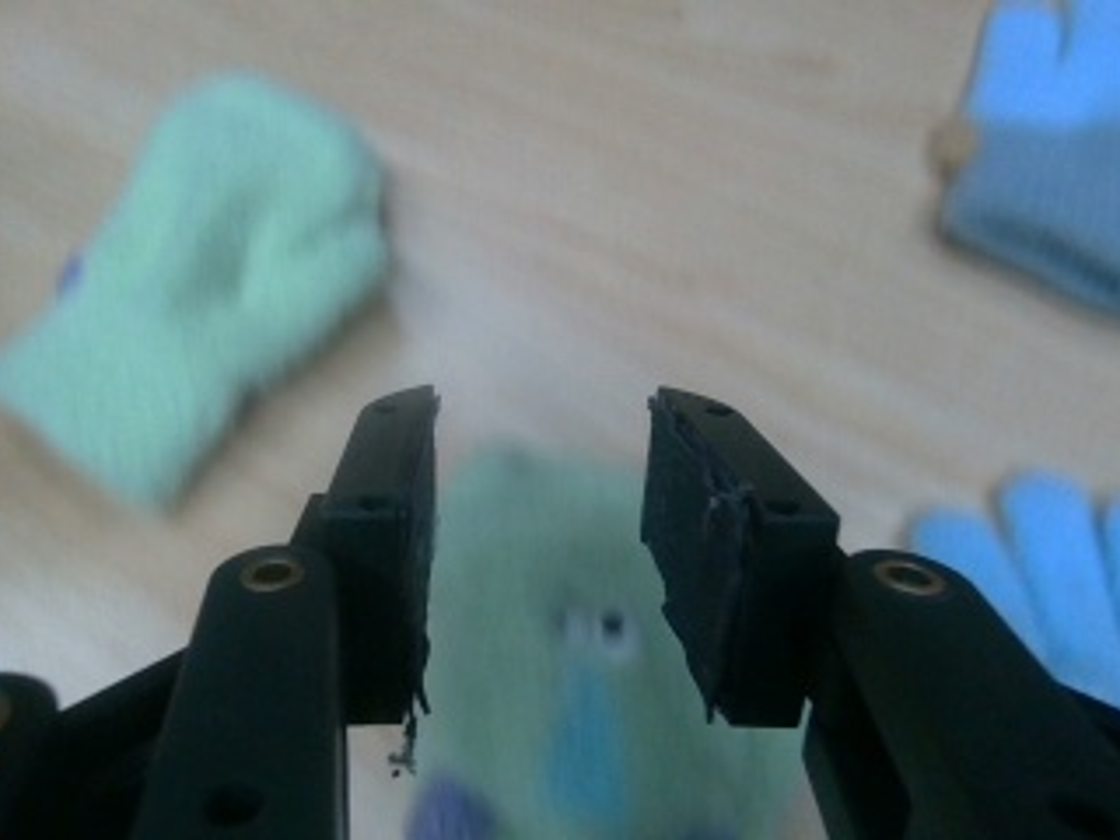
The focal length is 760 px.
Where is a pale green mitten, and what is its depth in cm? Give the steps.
Pixel: (236, 253)
Opposite edges: (81, 471), (332, 113)
Size in pixels = sqrt((332 - 81)^2 + (471 - 113)^2) = 437 px
Real size: about 10.8 cm
Depth = focal length * real size / size in pixels = 760 * 10.8 / 437 = 18.8 cm
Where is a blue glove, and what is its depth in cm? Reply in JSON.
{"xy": [1090, 575], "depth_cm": 16.1}
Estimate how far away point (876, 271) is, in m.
0.202
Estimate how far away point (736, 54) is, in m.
0.236
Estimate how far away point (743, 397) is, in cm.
18.9
